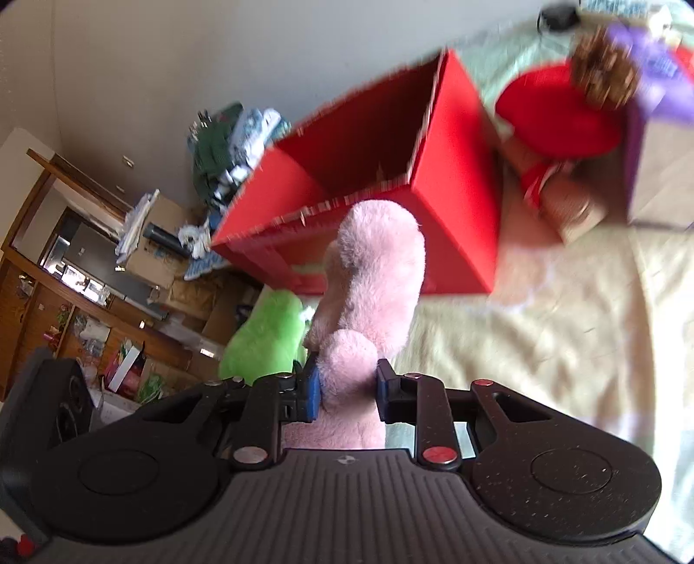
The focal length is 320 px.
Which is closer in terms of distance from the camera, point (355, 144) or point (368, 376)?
point (368, 376)

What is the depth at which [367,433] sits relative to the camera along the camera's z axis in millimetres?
114

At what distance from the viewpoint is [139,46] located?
2.208ft

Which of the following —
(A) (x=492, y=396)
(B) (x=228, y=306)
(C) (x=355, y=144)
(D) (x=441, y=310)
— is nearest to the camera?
(A) (x=492, y=396)

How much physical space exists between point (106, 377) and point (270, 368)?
2256 millimetres

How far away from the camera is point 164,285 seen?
1.205 meters

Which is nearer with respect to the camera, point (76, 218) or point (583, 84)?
point (583, 84)

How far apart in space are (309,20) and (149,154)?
115.1 cm

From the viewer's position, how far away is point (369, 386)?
10.9cm

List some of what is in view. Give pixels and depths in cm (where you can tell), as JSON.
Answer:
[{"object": "purple box", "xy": [659, 143]}, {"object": "pale cloth", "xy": [541, 339], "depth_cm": 19.2}, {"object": "open red box", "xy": [451, 182], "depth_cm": 19.5}, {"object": "green plush", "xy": [264, 339], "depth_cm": 31.5}, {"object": "red cushion", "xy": [554, 116], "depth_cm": 16.6}]

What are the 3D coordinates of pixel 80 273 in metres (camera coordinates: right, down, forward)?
(-3.268, -0.096, 2.970)

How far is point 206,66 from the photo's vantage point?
0.739m

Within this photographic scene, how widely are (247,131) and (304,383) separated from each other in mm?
718

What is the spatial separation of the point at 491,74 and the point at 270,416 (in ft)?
1.710

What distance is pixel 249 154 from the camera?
66.7 cm

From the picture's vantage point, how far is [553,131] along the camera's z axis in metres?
0.173

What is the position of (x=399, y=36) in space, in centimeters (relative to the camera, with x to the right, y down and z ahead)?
(10.9, -51.6, 53.2)

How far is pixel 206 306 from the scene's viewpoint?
4.396 ft
